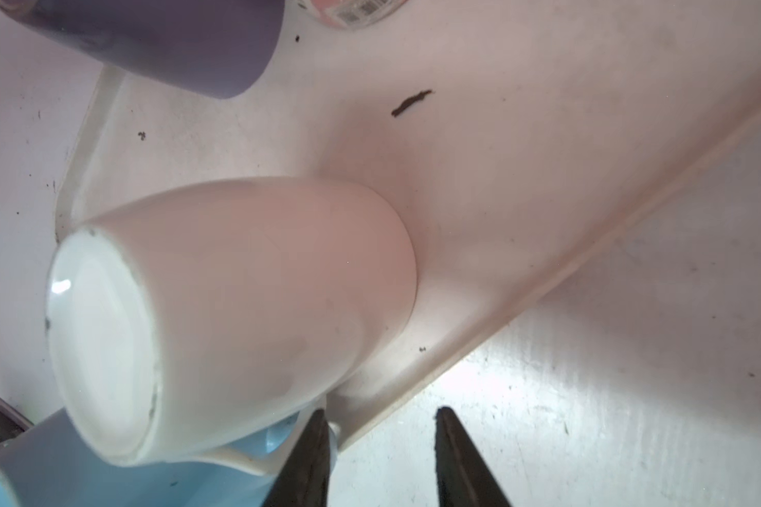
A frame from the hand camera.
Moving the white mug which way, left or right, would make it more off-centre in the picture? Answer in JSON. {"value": "left"}
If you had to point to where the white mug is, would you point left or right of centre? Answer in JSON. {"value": "left"}
